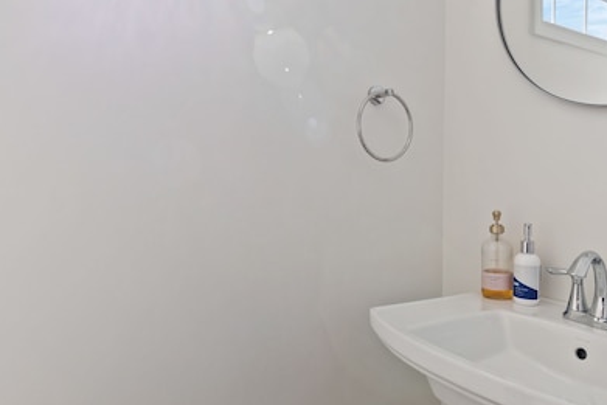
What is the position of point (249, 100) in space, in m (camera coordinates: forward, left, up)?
(1.13, 0.12, 0.24)

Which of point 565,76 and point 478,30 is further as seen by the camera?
point 478,30

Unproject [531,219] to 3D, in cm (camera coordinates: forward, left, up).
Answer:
(121, -58, -4)

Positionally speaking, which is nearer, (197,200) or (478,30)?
(197,200)

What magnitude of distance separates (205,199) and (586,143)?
87 cm

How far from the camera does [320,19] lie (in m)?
1.21

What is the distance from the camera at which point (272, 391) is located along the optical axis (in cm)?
120

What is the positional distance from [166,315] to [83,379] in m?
0.18

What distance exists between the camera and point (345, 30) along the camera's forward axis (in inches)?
49.3

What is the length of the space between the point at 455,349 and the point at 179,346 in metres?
0.59

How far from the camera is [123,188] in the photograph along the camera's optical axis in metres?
1.00

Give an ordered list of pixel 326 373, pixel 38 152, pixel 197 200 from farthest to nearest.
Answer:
pixel 326 373
pixel 197 200
pixel 38 152

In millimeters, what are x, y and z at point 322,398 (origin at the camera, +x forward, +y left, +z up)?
(1273, -51, -494)

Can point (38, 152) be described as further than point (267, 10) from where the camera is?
No

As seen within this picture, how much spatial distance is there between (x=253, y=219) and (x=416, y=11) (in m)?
0.78

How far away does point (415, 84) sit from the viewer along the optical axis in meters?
1.39

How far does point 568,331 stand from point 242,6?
38.8 inches

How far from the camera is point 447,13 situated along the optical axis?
4.70 feet

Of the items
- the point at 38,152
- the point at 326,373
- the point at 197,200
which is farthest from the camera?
the point at 326,373

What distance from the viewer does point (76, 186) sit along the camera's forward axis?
37.5 inches

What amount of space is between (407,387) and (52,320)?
96cm

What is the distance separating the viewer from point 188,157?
1062 millimetres

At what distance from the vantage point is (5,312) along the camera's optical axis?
2.98ft
